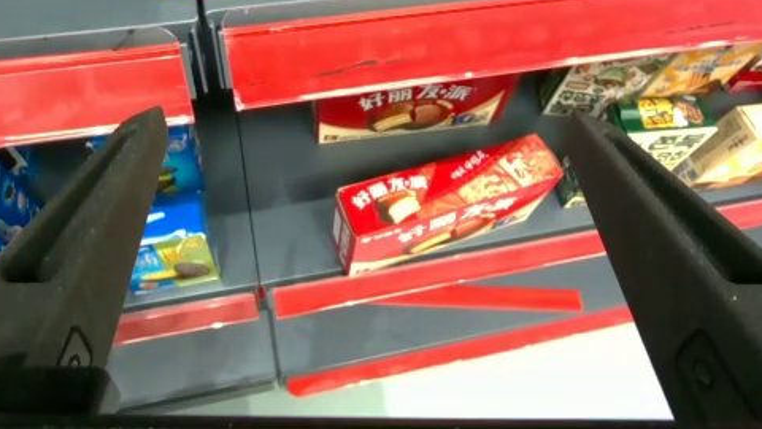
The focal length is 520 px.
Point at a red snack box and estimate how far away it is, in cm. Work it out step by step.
Position in the image: (424, 207)
Edges: (334, 235), (560, 170)
Span in pixels = √((560 − 334)² + (235 − 170)²) = 235 px
Real span ≈ 24.8 cm
Distance = focal length × real span ÷ span in pixels = 520 × 24.8 ÷ 235 = 54.9 cm
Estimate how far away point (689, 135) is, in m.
0.532
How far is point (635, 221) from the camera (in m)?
0.094
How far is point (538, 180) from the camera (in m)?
0.532
